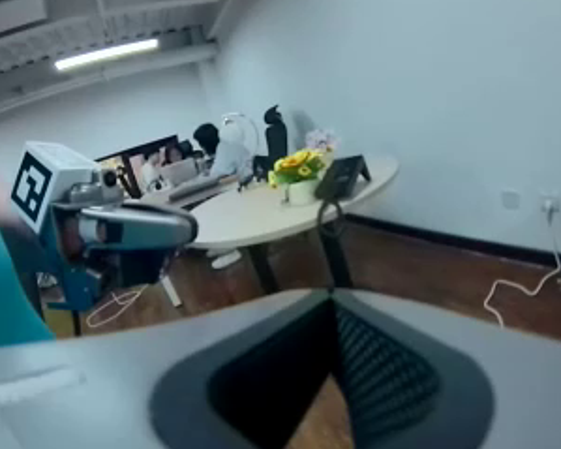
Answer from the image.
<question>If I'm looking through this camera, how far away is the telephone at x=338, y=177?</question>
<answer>It's 79.8 centimetres away.</answer>
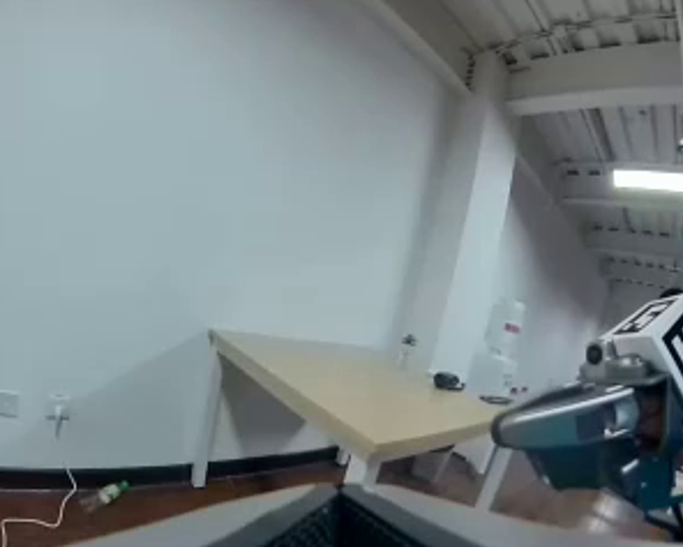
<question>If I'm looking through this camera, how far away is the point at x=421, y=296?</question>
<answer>It's 210.4 centimetres away.</answer>
